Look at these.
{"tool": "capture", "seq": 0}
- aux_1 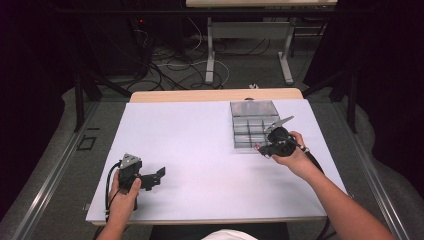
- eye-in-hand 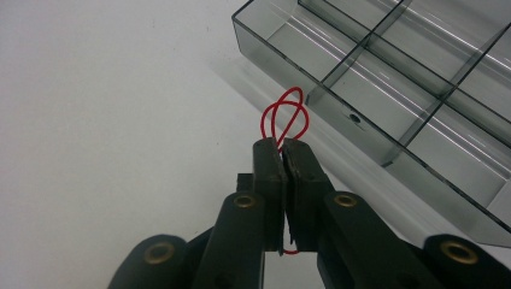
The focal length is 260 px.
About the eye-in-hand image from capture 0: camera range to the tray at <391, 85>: 176 millimeters.
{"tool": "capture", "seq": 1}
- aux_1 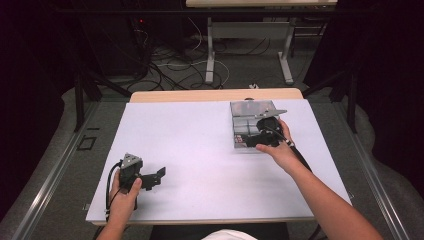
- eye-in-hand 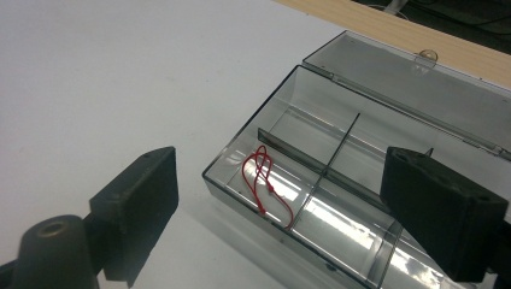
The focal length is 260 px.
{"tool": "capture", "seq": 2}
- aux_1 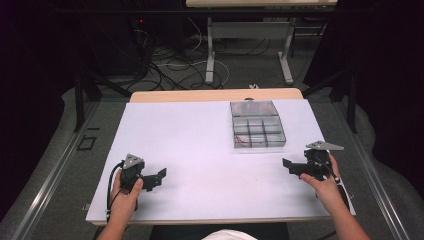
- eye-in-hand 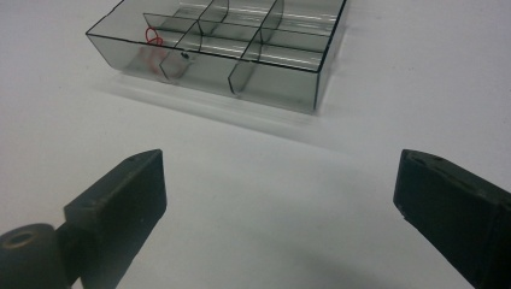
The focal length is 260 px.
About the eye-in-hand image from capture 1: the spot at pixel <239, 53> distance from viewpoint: 290 millimeters.
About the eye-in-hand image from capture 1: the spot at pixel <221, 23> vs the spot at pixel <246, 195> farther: The spot at pixel <221, 23>.
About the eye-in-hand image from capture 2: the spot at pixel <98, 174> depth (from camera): 181 millimeters.
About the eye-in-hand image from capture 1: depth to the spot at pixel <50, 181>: 210 millimeters.
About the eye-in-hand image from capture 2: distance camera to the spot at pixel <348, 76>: 205 millimeters.
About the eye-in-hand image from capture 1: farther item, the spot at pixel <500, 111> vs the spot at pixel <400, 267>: The spot at pixel <500, 111>.
